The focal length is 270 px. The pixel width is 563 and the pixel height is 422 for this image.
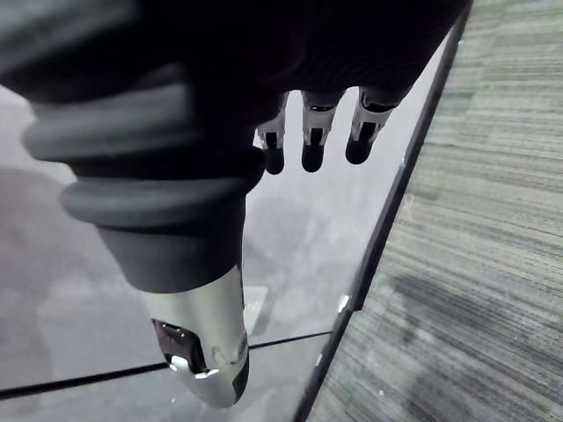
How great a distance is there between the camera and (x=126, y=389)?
30.5cm

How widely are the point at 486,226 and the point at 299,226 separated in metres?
0.406

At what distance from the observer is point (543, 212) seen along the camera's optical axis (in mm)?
486

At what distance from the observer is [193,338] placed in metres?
0.068

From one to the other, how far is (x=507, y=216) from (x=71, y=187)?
0.693 meters

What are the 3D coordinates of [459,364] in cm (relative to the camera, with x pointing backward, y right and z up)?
(-52.0, 36.4, -28.5)

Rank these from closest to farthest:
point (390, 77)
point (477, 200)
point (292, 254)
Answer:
point (390, 77) → point (292, 254) → point (477, 200)

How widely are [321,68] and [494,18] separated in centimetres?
89.3

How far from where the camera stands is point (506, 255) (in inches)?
20.33

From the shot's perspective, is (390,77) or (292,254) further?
(292,254)

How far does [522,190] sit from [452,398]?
0.431m

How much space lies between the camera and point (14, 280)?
0.212 metres

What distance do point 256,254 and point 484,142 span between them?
22.25 inches

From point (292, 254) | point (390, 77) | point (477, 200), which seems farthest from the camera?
point (477, 200)

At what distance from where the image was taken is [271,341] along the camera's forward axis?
484 mm

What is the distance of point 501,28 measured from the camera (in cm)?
61.8

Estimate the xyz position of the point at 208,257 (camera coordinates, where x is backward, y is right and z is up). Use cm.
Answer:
(-6.2, -1.5, -0.9)

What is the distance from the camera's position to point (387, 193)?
678mm

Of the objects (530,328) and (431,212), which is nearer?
(530,328)

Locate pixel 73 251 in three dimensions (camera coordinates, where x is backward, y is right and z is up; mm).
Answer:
(-238, -182, -28)

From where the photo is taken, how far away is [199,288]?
0.064 meters

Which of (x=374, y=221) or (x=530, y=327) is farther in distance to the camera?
(x=374, y=221)

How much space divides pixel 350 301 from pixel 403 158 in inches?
15.31
